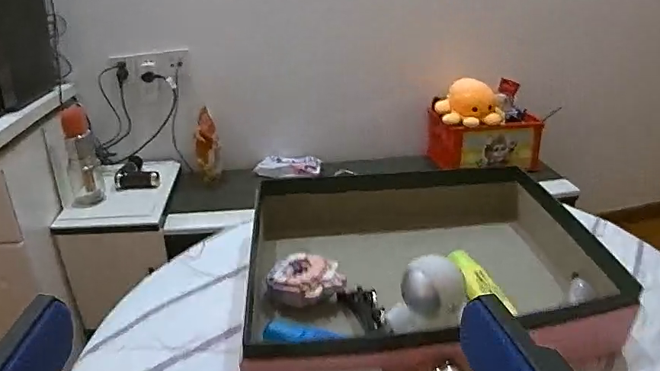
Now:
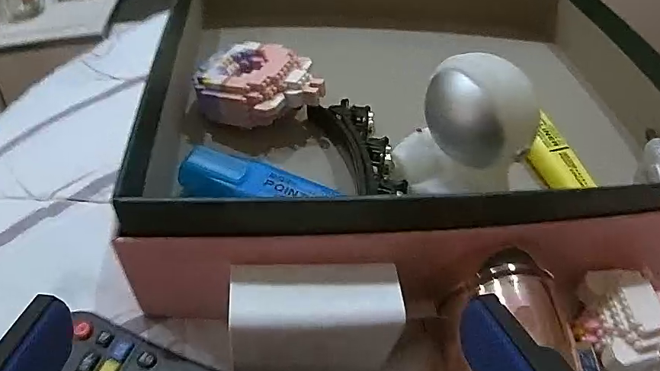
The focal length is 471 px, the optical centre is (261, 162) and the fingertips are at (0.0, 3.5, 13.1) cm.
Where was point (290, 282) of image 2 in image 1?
out of view
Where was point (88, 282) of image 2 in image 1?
out of view
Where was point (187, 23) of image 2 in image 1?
[259, 241]
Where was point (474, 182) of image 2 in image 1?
[430, 325]
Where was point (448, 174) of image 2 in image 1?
[417, 323]
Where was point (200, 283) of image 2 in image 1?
out of view
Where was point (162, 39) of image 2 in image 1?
[252, 261]
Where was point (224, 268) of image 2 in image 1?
out of view
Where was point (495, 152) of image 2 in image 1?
[438, 310]
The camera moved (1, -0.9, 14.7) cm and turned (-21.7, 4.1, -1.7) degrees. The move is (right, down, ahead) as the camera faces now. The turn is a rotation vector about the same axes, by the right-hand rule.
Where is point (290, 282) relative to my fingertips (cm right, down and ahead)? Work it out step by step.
Same point in image 1: out of view, so can't triangulate
Depth ≈ 12.8 cm
Right of the camera = (x - centre x) · depth / focal length = (290 - 261) · 12.8 / 471 = 0.8 cm
Down from the camera = (y - centre y) · depth / focal length = (282 - 162) · 12.8 / 471 = 3.3 cm
Offset = (right, down, depth) - fingertips = (0.8, 3.3, 12.8) - (0.0, 3.5, 13.1) = (0.8, -0.2, -0.3) cm
Would the fingertips close on that exact spot? yes
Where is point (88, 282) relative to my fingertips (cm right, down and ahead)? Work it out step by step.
Same point in image 1: out of view, so can't triangulate
Depth ≈ 16.4 cm
Right of the camera ≈ -6.5 cm
Down from the camera ≈ 4.5 cm
Offset = (right, down, depth) - fingertips = (-6.5, 4.5, 16.4) - (0.0, 3.5, 13.1) = (-6.5, 1.0, 3.3) cm
Would the fingertips close on that exact spot? no
